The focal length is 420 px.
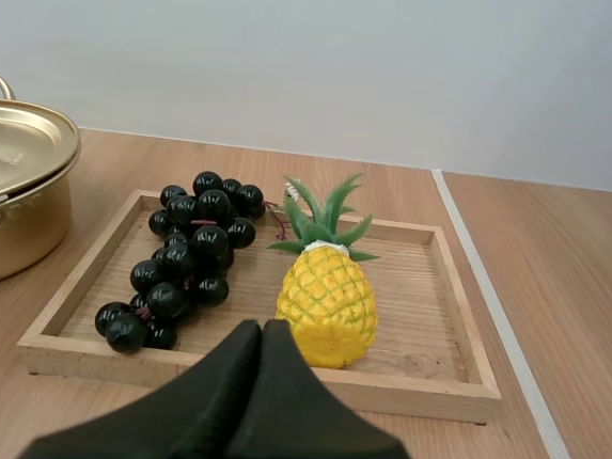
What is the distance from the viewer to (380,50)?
16.15 inches

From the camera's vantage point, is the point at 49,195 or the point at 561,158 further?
the point at 561,158

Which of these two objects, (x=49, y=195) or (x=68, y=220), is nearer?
(x=49, y=195)

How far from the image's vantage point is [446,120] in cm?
45.1

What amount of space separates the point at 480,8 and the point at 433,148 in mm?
149

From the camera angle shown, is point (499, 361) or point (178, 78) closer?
point (499, 361)

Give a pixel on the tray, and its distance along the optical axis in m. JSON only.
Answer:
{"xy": [437, 389], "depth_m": 0.224}

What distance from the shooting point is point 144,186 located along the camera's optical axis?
398 millimetres

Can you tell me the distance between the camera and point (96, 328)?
231 mm

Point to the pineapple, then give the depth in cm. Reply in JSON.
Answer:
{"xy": [326, 303], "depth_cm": 21.2}

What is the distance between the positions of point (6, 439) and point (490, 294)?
321 mm

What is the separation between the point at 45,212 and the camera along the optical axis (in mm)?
285

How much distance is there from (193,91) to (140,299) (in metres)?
0.278

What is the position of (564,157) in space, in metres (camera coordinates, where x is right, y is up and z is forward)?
(0.301, 0.084, 0.471)

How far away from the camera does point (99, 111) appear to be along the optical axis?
0.467m

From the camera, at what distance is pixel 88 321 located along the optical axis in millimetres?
255

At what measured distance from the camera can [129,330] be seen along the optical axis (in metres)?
0.215

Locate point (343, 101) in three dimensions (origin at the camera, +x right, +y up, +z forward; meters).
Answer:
(0.041, 0.138, 0.444)

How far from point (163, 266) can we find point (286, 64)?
0.270 meters
